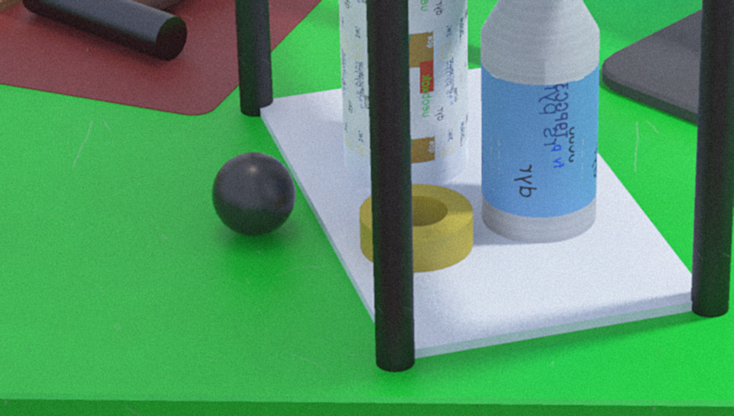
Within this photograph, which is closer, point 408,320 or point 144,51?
point 408,320

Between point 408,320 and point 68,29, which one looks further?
point 68,29

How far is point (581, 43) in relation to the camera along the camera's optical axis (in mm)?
1328

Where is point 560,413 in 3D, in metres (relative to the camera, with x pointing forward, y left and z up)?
(1.258, -0.089, -0.095)

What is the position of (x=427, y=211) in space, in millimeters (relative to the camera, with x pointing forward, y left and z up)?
(1382, -30, -2)

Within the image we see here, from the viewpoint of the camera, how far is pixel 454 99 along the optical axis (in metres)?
1.413

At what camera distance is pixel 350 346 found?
1.301 meters

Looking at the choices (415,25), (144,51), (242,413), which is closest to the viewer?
(242,413)

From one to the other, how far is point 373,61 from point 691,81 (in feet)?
1.173

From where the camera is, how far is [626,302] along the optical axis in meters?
1.320

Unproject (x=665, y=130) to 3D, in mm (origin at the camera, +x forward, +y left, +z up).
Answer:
(1487, -162, 42)

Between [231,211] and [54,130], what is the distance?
173mm

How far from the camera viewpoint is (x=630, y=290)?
4.362 feet

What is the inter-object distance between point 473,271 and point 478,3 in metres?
0.325

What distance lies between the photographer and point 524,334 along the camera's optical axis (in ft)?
4.269

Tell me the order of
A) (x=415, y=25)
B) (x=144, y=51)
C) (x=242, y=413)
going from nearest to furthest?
1. (x=242, y=413)
2. (x=415, y=25)
3. (x=144, y=51)

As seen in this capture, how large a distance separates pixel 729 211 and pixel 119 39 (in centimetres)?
43.9

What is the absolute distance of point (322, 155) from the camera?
146.0 centimetres

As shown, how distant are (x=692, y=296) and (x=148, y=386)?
0.870 feet

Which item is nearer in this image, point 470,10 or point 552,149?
point 552,149

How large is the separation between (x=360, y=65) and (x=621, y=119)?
176 millimetres

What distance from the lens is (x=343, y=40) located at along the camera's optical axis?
4.620ft

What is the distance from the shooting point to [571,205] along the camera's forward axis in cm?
136.6
